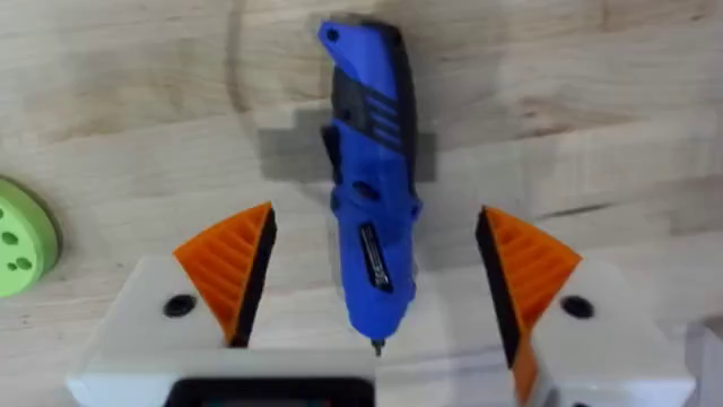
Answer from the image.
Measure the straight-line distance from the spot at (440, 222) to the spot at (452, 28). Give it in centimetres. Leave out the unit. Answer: 12.5
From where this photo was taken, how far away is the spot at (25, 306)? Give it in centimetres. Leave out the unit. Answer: 31.1
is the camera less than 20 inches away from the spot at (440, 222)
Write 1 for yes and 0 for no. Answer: 1
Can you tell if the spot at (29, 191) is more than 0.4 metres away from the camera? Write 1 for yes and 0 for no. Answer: 0
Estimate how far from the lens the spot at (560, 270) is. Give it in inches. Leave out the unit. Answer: 6.6
